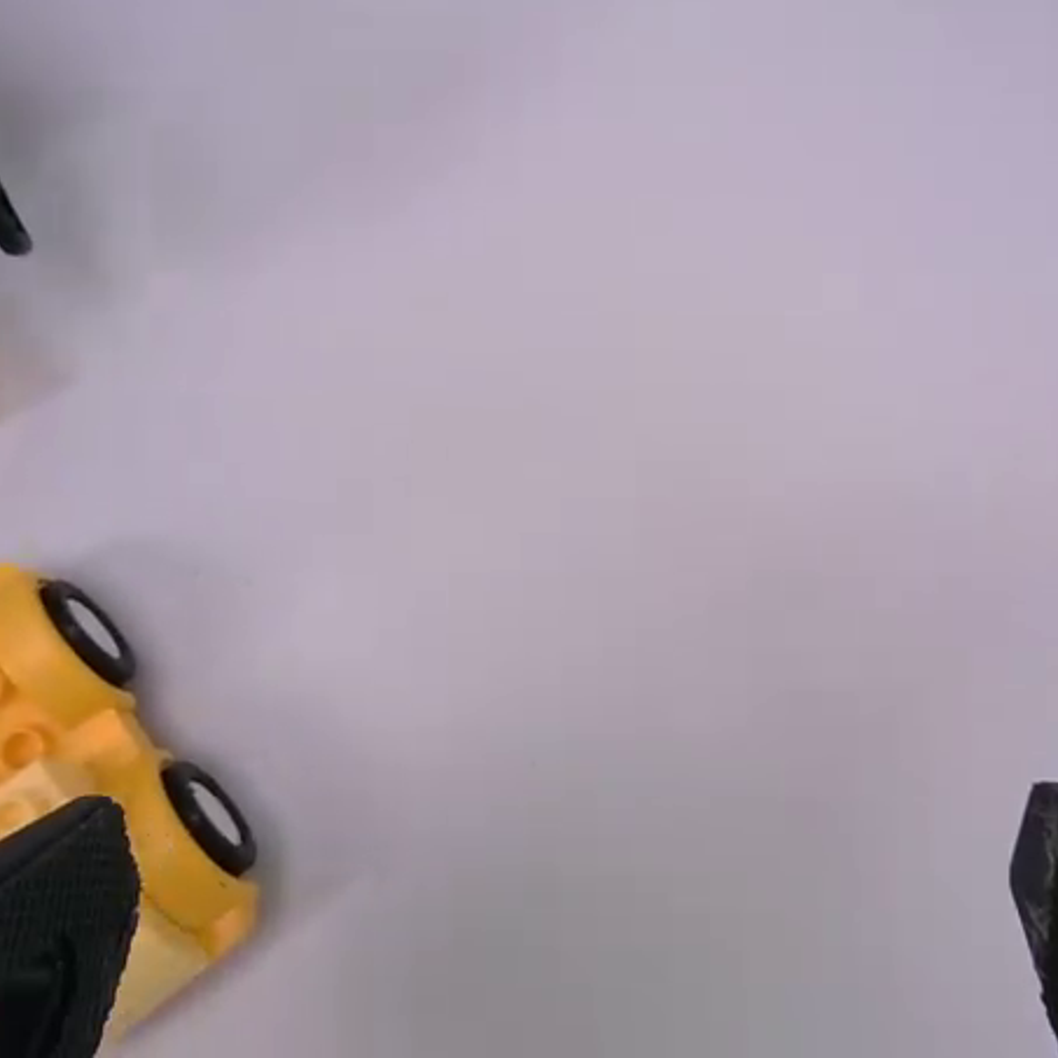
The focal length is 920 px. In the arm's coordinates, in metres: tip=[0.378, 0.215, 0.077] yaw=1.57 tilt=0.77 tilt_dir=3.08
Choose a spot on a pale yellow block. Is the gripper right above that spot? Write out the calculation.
Pale yellow block: at (24, 799)
Where the gripper would land: (541, 826)
Offset right in the image ≈ -0.092 m
Offset up in the image ≈ 0.005 m
Image right, in the arm's axes = (cos(yaw), sin(yaw)) = (cos(1.57), sin(1.57)) = (0.001, 1.000)
Image up, in the arm's axes = (-sin(yaw), cos(yaw)) = (-1.000, 0.001)
Move = offset right · image right + offset up · image up = -0.092 · (0.001, 1.000) + 0.005 · (-1.000, 0.001) = (-0.005, -0.092) m
Target = tip + move = (0.378, 0.215) + (-0.005, -0.092) = (0.373, 0.123) m
Length of the move = √((-0.005)² + (-0.092)²) = 0.092 m
Lined up (within 0.02 m)? 0.092 ≥ 0.02, so no
